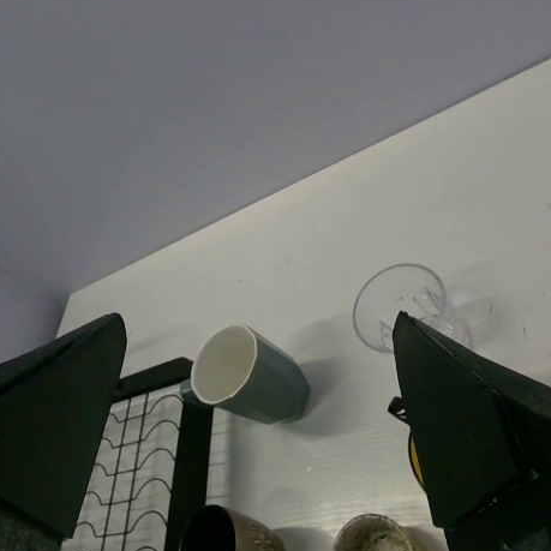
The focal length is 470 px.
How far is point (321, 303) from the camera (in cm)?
57.2
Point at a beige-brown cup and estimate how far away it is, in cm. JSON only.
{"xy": [220, 533], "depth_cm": 43.1}
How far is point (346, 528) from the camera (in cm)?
38.1
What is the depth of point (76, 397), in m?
0.113
